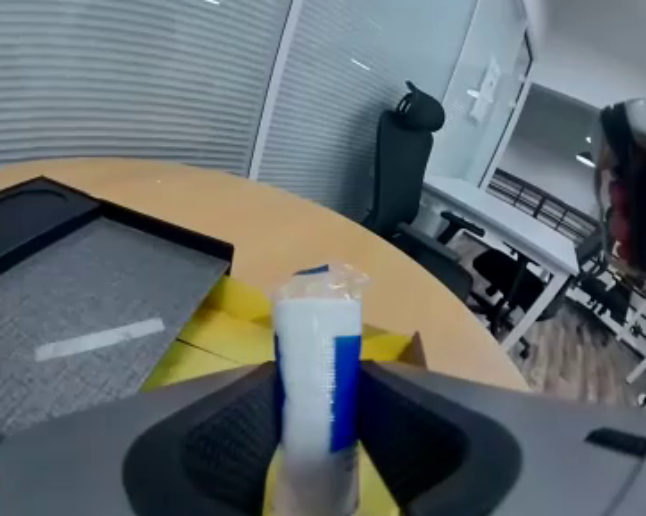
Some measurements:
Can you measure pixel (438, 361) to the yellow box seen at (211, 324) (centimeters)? about 24.7 centimeters
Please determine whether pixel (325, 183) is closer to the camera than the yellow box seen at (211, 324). no
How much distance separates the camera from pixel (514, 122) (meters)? about 2.500 meters
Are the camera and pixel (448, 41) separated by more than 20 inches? yes
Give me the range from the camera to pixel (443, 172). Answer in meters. about 1.867 meters
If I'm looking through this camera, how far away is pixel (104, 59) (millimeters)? about 384 millimeters
